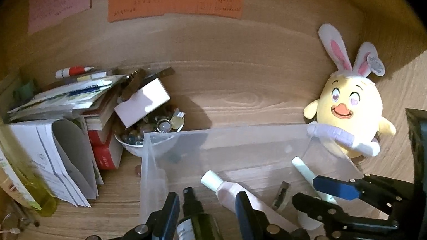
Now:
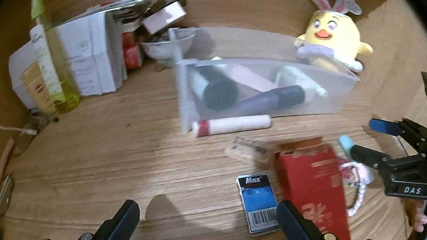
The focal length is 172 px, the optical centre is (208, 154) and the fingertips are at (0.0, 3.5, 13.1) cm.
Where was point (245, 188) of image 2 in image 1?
out of view
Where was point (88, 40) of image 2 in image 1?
[45, 155]
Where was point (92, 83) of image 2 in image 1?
[64, 193]
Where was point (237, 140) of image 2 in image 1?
out of view
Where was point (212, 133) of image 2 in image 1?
out of view
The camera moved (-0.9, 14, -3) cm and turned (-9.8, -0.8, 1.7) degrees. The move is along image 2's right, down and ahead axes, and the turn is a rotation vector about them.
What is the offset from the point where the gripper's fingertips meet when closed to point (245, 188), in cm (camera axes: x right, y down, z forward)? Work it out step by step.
Same point in image 1: out of view, so can't triangulate
Depth by eye ≈ 13.0 cm
Right of the camera ≈ 2.9 cm
Down from the camera ≈ 2.7 cm
Offset = (right, down, depth) - fingertips = (2.9, 2.7, 13.0) - (0.0, 3.5, 13.1) = (2.9, -0.8, -0.1) cm
Between the fingers? maybe
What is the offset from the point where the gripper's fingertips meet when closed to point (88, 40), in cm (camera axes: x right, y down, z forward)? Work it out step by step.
Same point in image 1: (45, 155)
Lens distortion: too large to triangulate
Depth by eye ≈ 15.2 cm
Right of the camera ≈ -16.4 cm
Down from the camera ≈ -15.4 cm
Offset = (right, down, depth) - fingertips = (-16.4, -15.4, 15.2) - (0.0, 3.5, 13.1) = (-16.4, -18.9, 2.1) cm
Between the fingers? no
